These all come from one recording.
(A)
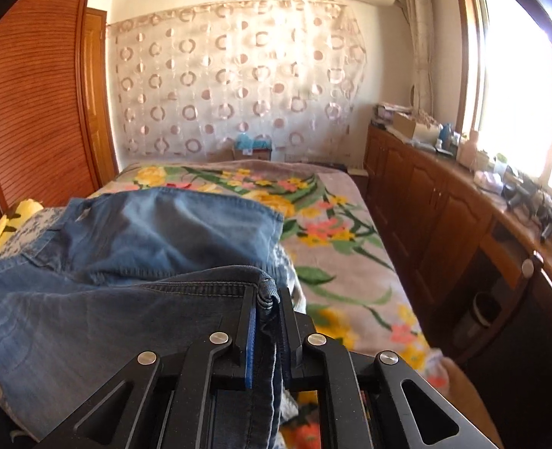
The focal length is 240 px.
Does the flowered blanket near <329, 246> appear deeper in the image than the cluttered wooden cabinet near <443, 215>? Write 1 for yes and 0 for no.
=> 0
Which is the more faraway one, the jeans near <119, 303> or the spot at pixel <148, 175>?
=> The spot at pixel <148, 175>.
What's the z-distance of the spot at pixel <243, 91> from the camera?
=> About 175.5 centimeters.
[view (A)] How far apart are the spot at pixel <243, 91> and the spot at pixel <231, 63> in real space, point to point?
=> About 27.9 centimeters.
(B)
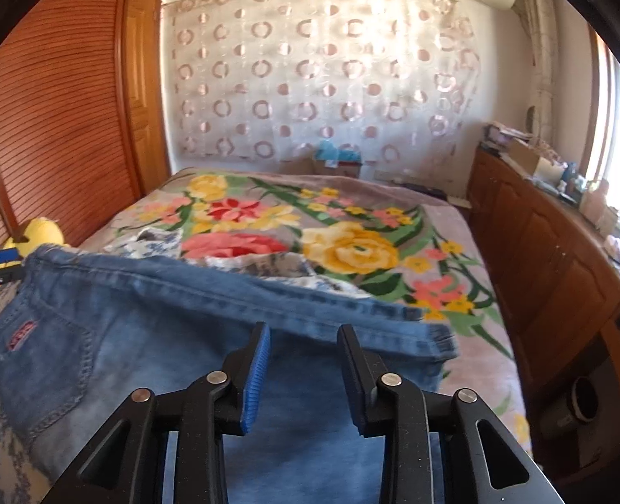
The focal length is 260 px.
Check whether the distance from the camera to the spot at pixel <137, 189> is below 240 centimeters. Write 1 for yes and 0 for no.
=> 1
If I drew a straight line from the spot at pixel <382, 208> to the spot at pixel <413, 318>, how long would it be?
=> About 87.7 centimeters.
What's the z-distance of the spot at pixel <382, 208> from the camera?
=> About 103.3 centimeters.
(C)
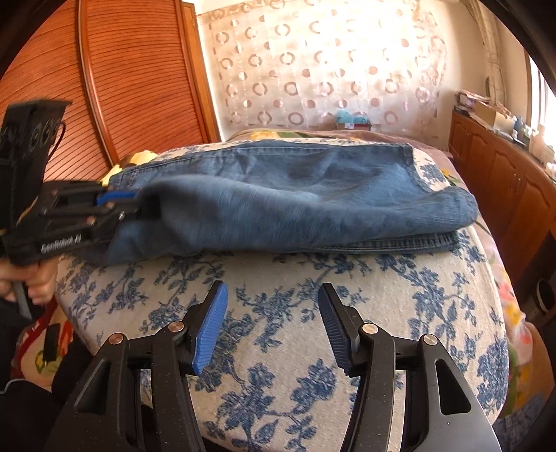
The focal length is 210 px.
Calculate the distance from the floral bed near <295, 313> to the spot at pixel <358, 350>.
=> About 8.1 centimeters.
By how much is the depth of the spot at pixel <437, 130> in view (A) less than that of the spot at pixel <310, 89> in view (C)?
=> 44.2 centimeters.
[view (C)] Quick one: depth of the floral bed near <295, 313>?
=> About 14.4 centimeters.
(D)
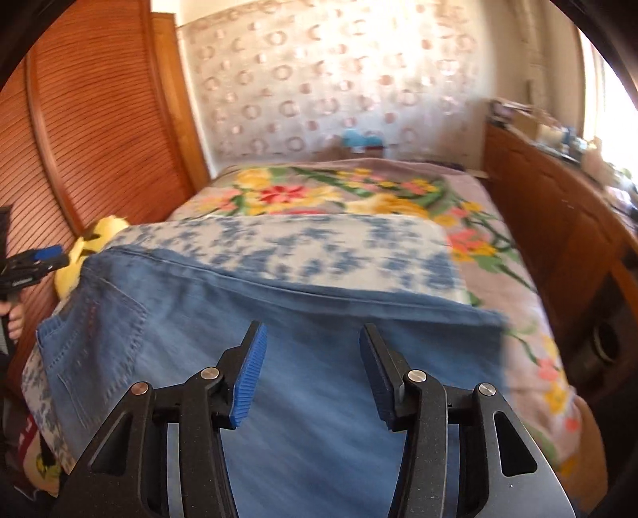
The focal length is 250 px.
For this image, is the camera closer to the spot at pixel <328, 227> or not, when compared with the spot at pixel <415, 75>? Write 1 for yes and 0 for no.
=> 1
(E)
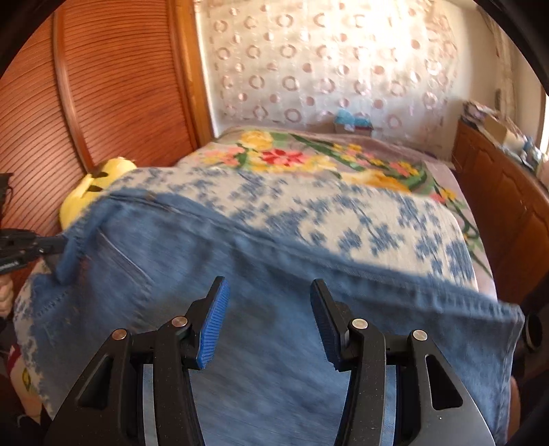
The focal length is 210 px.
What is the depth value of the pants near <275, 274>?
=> About 15.9 centimeters.
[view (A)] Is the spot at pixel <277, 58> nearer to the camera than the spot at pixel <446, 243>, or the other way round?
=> The spot at pixel <446, 243>.
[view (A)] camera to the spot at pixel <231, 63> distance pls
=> About 160.3 centimeters.
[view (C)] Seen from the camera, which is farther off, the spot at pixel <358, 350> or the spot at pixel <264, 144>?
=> The spot at pixel <264, 144>.
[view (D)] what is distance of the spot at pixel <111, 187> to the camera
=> About 75.1 centimeters.
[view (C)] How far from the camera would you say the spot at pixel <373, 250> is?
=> About 16.7 centimeters.
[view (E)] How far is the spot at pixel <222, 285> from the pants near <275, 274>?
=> About 6.3 centimeters.
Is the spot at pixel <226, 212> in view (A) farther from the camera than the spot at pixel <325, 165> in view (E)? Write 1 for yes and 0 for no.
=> 0
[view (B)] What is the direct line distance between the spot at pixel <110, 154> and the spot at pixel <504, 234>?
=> About 209.5 centimeters.
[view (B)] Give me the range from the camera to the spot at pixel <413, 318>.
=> About 21.6 centimeters.
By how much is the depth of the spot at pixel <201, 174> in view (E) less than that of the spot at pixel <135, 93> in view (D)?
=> 36.9 centimeters.
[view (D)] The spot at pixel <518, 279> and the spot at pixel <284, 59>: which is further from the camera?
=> The spot at pixel <284, 59>.
